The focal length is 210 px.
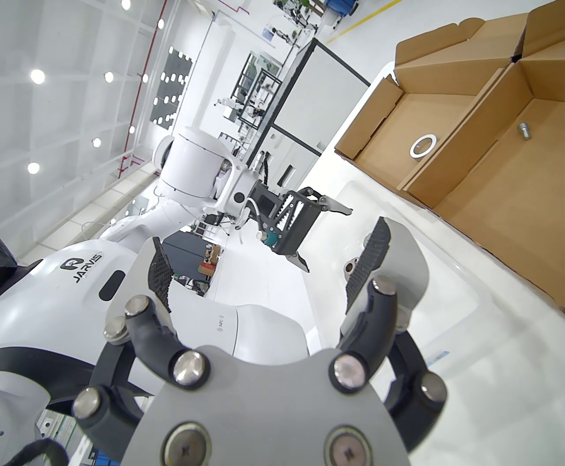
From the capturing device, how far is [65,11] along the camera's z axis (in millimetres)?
2970

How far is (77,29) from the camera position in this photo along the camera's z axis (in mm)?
3325

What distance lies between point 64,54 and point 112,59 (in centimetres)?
116.1

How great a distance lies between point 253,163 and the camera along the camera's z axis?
1.013m

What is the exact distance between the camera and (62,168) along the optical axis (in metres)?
4.474

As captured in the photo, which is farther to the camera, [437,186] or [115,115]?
[115,115]

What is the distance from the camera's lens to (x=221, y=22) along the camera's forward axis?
16.260 ft

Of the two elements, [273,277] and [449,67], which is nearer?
[449,67]

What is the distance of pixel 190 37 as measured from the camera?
16.770 ft

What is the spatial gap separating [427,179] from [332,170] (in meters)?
0.410

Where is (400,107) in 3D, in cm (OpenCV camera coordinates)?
(32.7, -29.6, 50.3)

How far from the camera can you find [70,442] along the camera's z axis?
2.576m

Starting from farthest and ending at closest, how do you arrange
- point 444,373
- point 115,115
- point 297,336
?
point 115,115 → point 297,336 → point 444,373

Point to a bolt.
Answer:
(522,131)

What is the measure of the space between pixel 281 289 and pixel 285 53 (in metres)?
5.864

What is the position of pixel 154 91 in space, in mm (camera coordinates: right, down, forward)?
(-3055, -3561, 5465)

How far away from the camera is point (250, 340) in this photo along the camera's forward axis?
446 millimetres

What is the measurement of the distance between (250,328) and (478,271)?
41.8 cm
